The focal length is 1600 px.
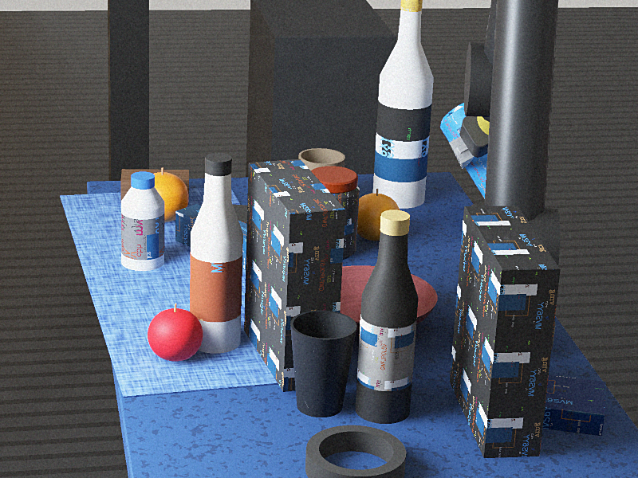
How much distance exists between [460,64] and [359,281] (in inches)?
159.19

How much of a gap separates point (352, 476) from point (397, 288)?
0.211 meters

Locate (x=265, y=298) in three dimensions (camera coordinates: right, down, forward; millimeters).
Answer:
(-60, 67, 1814)

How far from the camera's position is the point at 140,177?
203.8 cm

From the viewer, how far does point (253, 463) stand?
1643 millimetres

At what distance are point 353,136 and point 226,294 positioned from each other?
5.791 feet

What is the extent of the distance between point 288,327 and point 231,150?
3.268 metres

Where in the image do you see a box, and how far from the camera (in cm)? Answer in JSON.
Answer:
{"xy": [289, 257], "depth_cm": 171.7}

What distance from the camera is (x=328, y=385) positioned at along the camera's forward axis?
67.60 inches

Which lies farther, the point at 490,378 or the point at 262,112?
the point at 262,112

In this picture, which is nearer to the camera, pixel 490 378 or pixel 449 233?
pixel 490 378

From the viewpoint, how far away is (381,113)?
2273mm

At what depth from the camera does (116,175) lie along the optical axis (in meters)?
4.191

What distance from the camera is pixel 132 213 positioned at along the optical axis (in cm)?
203.5

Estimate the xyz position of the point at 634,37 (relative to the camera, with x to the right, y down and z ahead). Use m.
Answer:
(1.259, -0.804, 6.407)

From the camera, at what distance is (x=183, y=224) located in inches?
84.17

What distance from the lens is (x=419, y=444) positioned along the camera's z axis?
66.65 inches

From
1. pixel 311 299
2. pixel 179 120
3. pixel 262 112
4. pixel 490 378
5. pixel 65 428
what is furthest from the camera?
pixel 179 120
